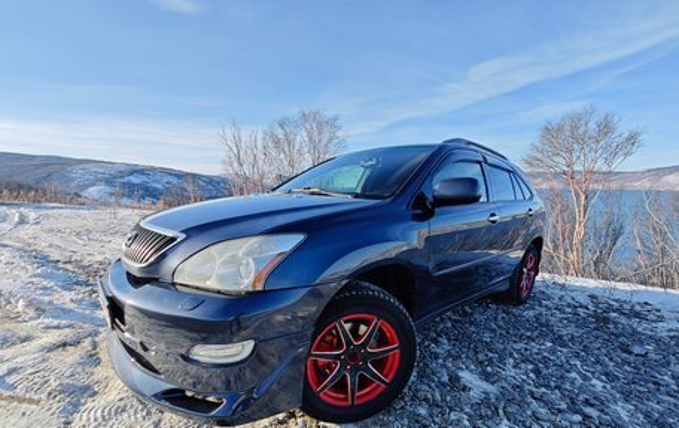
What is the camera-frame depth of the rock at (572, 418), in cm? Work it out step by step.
Edge pixels: (558, 420), (583, 420)
Actual size parallel to the image plane ≈ 15.3 cm
Apparent size = 583 − 558 = 25 px
Focal length ≈ 360 px
Depth = focal length × actual size ÷ apparent size = 360 × 15.3 ÷ 25 = 220.3 cm
